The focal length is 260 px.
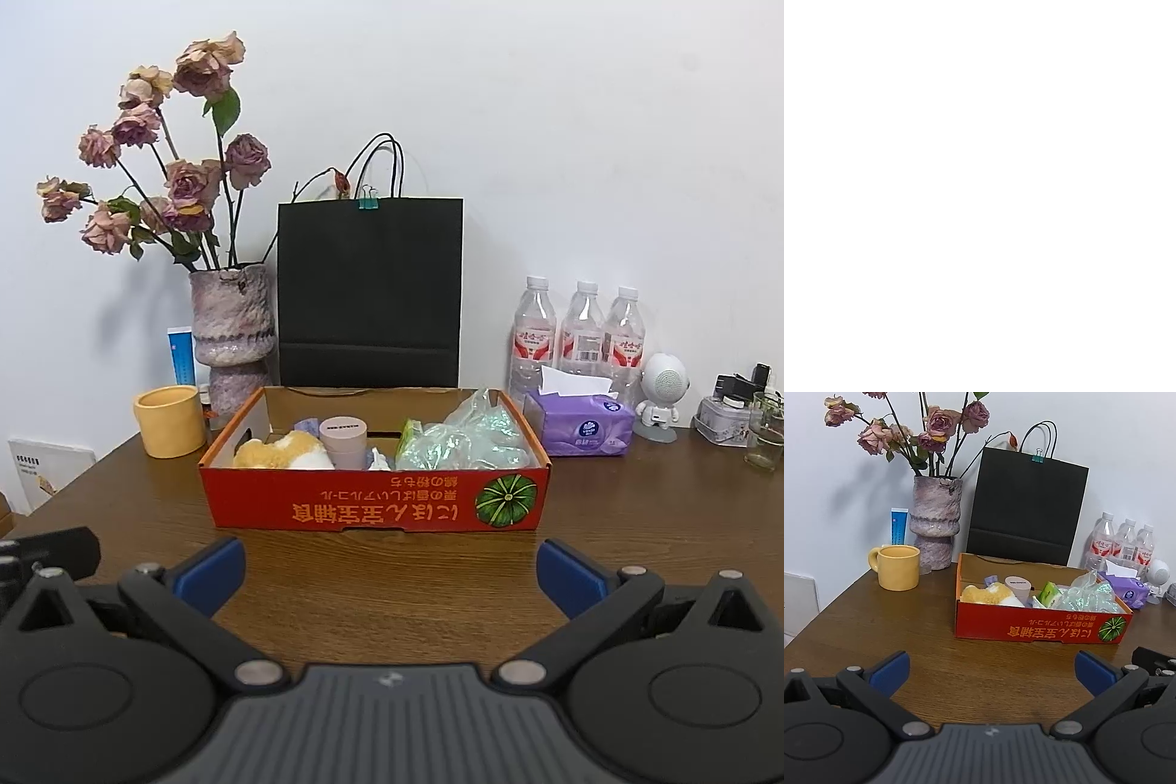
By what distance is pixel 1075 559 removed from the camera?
750 millimetres

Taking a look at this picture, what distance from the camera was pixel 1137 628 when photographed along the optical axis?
0.530 m

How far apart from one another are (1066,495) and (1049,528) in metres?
0.092

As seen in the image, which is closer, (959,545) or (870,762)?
(870,762)

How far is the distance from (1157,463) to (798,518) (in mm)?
1237

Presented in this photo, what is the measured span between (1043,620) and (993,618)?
3.31 inches

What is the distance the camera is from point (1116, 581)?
608 mm

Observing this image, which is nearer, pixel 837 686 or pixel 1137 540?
pixel 837 686

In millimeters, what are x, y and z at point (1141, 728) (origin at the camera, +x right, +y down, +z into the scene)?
(42, 37, 51)

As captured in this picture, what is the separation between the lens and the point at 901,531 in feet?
2.178

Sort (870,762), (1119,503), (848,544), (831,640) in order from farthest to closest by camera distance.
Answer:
1. (848,544)
2. (1119,503)
3. (831,640)
4. (870,762)

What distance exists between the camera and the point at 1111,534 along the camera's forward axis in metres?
0.659

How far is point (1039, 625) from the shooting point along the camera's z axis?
16.70 inches

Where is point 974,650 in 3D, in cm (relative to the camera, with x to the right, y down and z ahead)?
(-1.0, 9.9, 40.6)

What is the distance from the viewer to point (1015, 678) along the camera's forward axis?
0.357 metres

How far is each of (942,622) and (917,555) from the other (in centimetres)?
17.0

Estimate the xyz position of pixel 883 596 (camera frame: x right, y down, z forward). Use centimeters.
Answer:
(-20.3, 1.8, 52.0)

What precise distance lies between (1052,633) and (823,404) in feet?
3.224

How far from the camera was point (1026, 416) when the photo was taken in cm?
59.2

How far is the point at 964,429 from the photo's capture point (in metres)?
0.486

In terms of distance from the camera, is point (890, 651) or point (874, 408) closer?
point (890, 651)

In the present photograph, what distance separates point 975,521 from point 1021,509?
0.374ft

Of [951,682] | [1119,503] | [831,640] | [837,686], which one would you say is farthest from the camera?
[1119,503]
